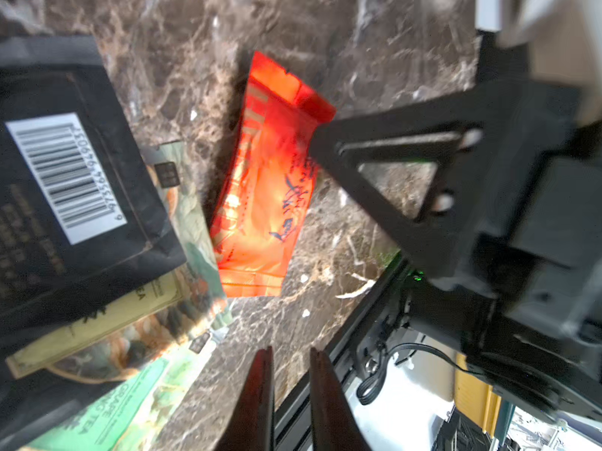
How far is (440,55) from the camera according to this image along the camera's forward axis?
241 millimetres

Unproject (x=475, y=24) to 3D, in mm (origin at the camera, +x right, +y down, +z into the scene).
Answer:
(201, -217, 287)

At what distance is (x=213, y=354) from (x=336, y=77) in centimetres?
16.6

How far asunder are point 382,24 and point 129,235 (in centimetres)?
20.0

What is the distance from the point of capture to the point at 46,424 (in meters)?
0.082

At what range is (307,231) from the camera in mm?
166

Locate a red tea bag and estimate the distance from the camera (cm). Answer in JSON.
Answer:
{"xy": [264, 195], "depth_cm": 12.3}

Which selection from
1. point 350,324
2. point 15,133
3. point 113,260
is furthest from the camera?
point 350,324

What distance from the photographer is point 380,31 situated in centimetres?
17.6

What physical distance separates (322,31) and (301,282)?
0.468 ft

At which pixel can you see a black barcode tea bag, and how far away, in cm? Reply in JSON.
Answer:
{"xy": [61, 176], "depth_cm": 7.7}

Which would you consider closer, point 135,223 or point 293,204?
point 135,223

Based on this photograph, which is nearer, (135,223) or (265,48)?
(135,223)

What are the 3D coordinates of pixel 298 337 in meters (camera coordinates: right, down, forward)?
(-0.002, 0.074, 0.181)

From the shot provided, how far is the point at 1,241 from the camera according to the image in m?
0.071

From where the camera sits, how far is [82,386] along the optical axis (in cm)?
8.7

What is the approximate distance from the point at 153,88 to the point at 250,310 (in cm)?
11.1

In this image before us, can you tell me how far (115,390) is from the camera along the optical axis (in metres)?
0.097

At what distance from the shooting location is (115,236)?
9.0cm
